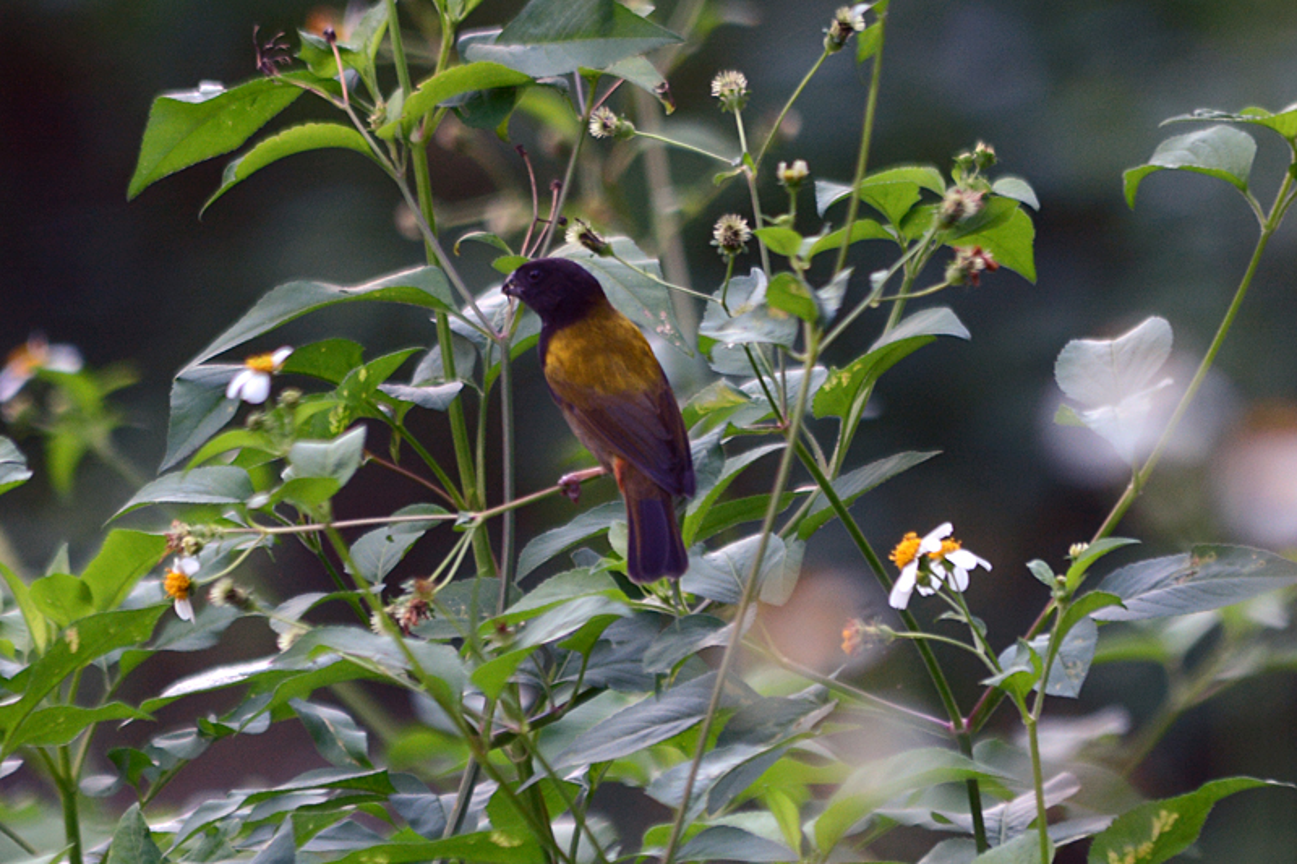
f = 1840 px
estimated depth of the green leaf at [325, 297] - 54.5cm.
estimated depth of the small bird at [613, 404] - 67.7cm.
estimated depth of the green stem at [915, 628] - 54.3cm.
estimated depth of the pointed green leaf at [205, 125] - 58.1cm.
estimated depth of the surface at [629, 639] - 54.7cm.
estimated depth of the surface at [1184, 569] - 53.0cm.
